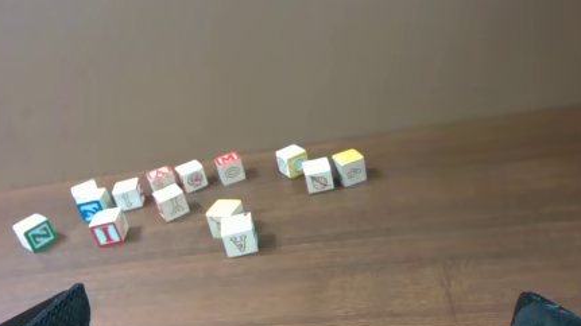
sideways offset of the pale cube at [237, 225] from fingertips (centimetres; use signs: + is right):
-6.3
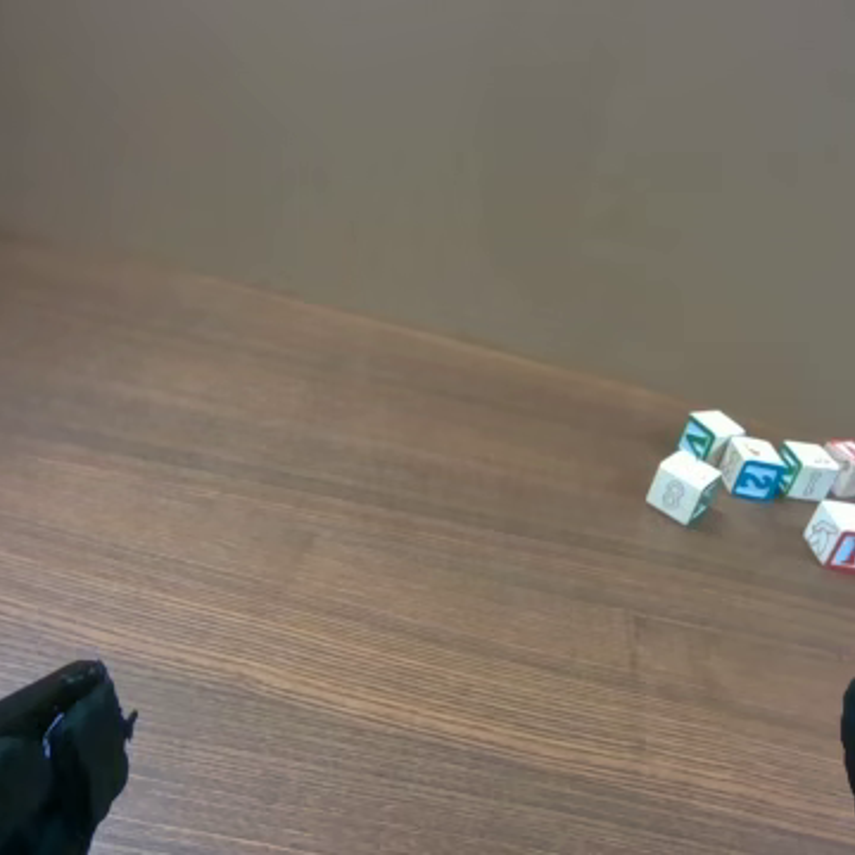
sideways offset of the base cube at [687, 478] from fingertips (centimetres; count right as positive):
11.4
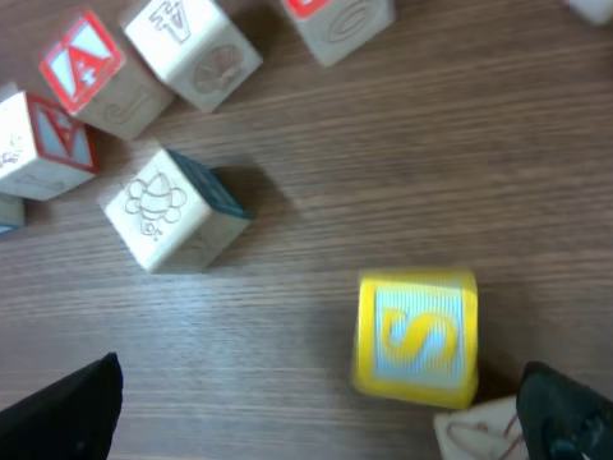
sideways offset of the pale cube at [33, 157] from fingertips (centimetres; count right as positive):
-11.1
